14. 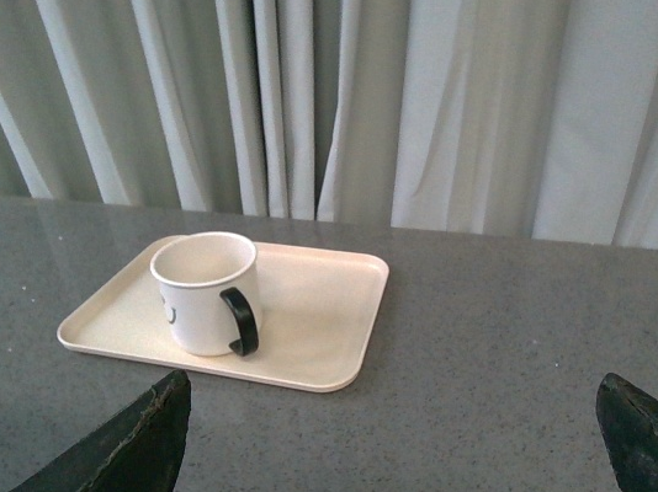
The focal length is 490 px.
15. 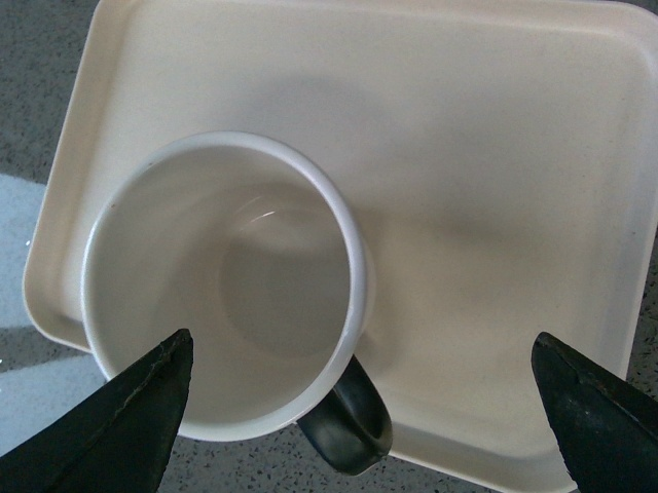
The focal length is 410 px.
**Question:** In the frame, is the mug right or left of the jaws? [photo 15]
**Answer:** left

